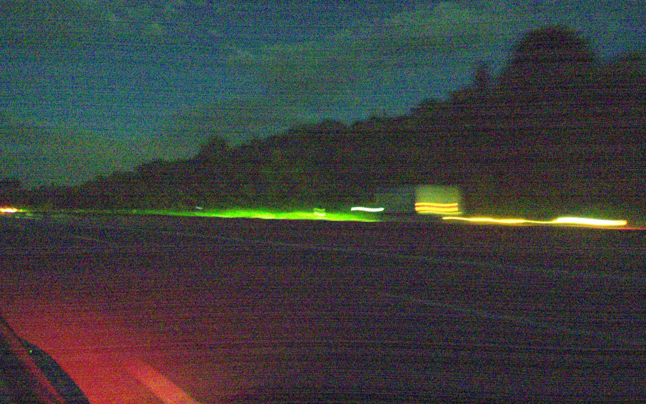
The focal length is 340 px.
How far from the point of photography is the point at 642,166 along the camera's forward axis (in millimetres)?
22938

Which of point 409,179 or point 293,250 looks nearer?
point 293,250

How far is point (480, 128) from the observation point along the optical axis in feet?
98.4

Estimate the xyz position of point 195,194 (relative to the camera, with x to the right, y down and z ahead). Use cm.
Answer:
(-2260, -108, 6177)

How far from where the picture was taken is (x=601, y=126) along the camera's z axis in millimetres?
25139

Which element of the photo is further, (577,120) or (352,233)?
(577,120)

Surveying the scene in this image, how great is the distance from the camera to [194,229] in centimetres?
1872

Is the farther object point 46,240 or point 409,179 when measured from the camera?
point 409,179

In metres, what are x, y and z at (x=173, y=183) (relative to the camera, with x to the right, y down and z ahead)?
(-28.00, -3.19, 64.97)

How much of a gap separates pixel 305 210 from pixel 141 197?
49.9 meters

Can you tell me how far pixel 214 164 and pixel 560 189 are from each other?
147 ft

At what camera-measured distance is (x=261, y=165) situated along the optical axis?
48.3 metres

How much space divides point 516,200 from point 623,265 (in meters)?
24.4

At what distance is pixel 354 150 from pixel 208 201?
106 feet

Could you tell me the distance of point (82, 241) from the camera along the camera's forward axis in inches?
603

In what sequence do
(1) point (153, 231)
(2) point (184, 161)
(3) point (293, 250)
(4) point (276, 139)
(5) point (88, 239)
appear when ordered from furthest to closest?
(2) point (184, 161) → (4) point (276, 139) → (1) point (153, 231) → (5) point (88, 239) → (3) point (293, 250)

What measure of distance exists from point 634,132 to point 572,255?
84.8ft

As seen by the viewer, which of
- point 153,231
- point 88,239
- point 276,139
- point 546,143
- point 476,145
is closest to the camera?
point 88,239

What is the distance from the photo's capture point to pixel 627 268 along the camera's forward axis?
6.96m

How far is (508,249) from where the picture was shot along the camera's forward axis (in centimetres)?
854

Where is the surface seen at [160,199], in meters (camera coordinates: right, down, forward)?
(-32.71, -0.23, 69.65)

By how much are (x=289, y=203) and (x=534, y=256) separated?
4034 centimetres

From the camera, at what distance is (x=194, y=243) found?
1371 centimetres
